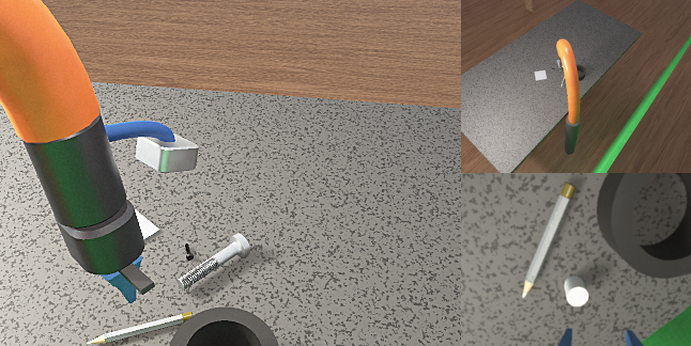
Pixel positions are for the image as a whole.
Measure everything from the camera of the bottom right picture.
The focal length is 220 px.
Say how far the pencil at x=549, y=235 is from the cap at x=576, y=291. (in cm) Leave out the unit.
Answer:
5.7
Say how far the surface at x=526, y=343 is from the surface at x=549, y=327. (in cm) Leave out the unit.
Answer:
3.2
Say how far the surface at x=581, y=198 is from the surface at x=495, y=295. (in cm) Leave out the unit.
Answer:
12.8
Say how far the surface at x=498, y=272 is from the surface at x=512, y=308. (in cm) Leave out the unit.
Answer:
4.3
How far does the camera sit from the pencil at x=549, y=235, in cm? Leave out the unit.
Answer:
20.0
